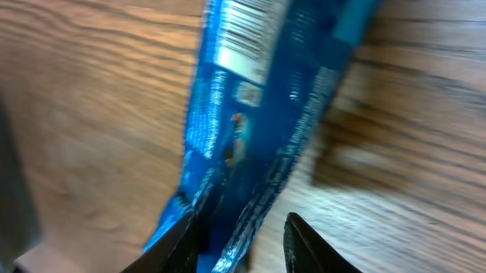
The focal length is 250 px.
the white barcode label located at column 254, row 16 forward distance from tips along the gripper's pointing direction = 3 centimetres.
the long packet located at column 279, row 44 distance (gripper tips) = 7 centimetres.
vertical error from the tool axis to the white barcode label located at column 254, row 16, wrist view = Up by 7 centimetres.
